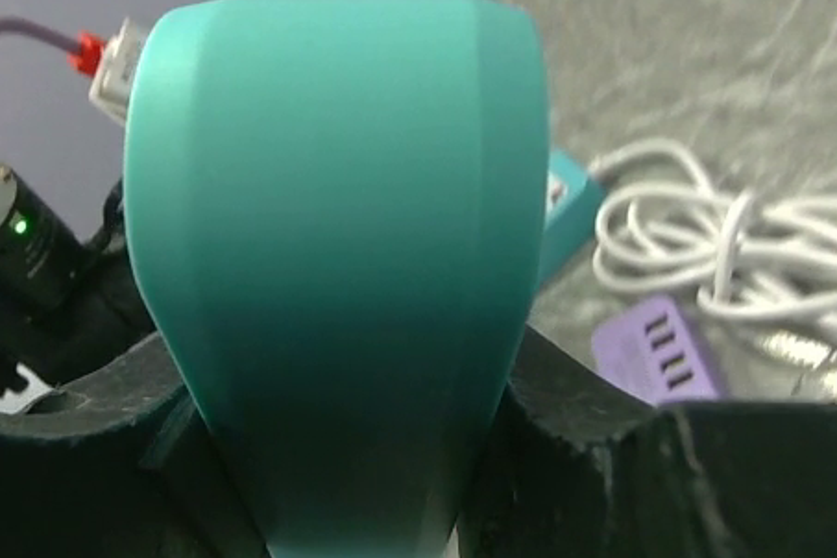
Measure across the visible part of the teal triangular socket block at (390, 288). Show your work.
Actual span ≈ 3.7 cm
Endpoints: (136, 277), (531, 295)
Apparent span = √((531 − 136)² + (295 − 277)²) = 395 px
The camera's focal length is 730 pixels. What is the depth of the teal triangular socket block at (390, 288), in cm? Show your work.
Distance from the camera = focal length × actual span ÷ apparent span = 730 × 3.7 ÷ 395 = 6.8 cm
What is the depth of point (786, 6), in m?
0.440
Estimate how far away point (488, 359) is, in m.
0.074
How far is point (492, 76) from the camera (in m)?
0.066
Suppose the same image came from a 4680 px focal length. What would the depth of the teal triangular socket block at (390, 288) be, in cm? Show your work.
Distance from the camera = focal length × actual span ÷ apparent span = 4680 × 3.7 ÷ 395 = 43.8 cm
